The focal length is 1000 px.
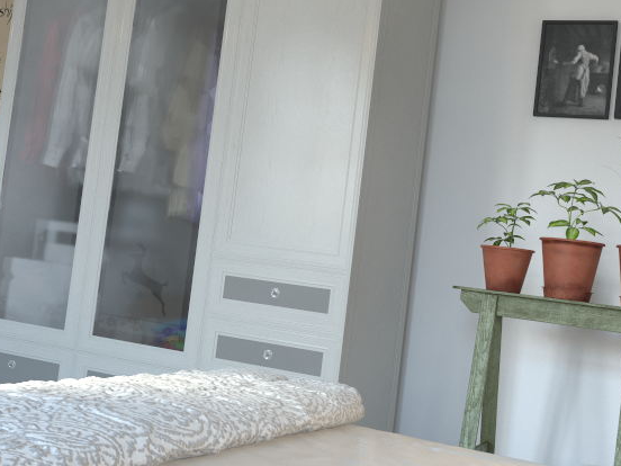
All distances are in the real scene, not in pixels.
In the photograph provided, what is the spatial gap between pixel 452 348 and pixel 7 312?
11.2ft

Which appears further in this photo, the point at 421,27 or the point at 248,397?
the point at 421,27

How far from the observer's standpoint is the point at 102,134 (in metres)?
3.40

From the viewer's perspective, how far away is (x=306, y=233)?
310cm

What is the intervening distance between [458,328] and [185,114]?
110 inches

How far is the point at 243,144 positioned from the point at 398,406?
3.87ft

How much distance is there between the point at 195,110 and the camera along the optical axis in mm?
5885

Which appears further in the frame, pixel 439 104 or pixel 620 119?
pixel 439 104

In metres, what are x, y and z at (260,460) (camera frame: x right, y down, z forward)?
(-0.06, 0.26, 1.17)

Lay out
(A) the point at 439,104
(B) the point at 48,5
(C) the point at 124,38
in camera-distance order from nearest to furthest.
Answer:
(C) the point at 124,38 → (A) the point at 439,104 → (B) the point at 48,5

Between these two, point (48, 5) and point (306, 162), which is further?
point (48, 5)

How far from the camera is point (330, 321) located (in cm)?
304

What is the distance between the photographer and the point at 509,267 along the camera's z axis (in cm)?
308

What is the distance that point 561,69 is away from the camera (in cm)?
357

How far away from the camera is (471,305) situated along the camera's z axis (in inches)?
123

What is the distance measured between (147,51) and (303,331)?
3.60 metres

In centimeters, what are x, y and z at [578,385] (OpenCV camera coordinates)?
(90, 51, 349)

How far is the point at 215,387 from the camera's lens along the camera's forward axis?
1.43 metres

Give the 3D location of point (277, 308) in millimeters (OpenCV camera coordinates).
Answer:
(-104, 235, 3112)

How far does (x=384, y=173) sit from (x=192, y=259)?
10.2ft

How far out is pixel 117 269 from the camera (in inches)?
236

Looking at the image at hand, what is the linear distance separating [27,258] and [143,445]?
5678mm

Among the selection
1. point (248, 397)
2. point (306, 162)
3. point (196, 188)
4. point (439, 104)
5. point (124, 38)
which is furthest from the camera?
point (196, 188)
